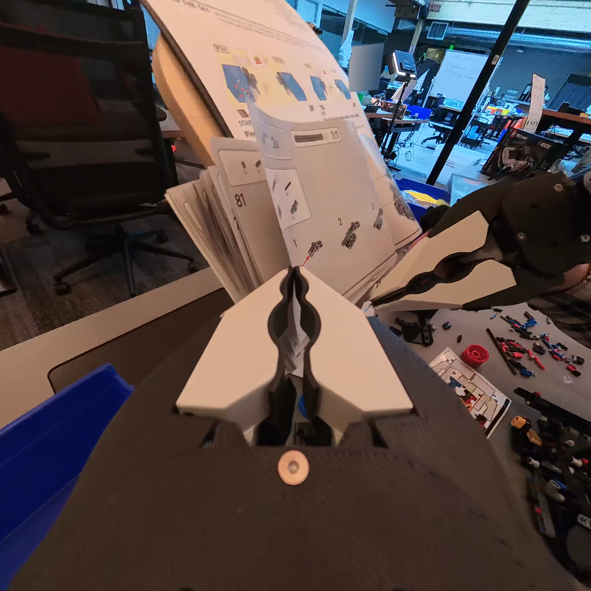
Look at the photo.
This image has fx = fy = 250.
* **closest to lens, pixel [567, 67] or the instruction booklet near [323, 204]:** The instruction booklet near [323, 204].
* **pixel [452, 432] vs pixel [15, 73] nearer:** Pixel [452, 432].
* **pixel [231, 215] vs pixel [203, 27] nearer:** Pixel [231, 215].
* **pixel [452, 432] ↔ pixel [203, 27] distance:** 24.2 centimetres.
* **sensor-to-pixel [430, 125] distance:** 492.7 centimetres.
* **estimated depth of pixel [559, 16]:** 409.1 centimetres.
